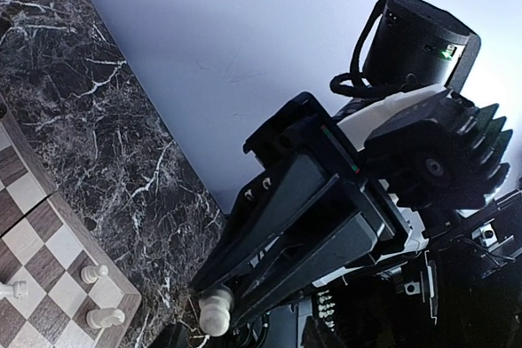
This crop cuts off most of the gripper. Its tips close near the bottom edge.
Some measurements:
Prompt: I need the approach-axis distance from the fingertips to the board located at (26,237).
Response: 10.1 cm

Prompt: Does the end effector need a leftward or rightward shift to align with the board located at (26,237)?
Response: left

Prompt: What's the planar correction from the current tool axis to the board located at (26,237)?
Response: left by 17.4 cm, down by 4.2 cm

